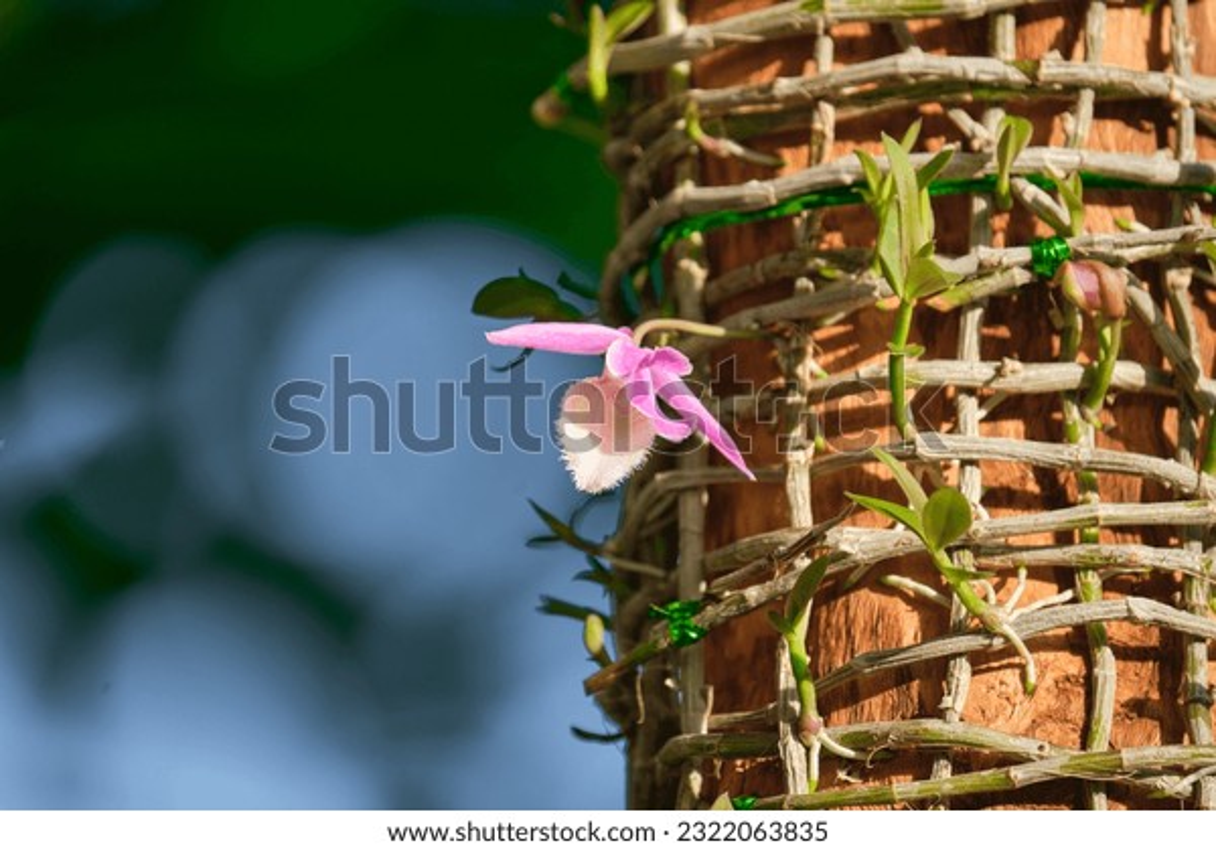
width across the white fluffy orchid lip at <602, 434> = 16mm
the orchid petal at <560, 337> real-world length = 24mm
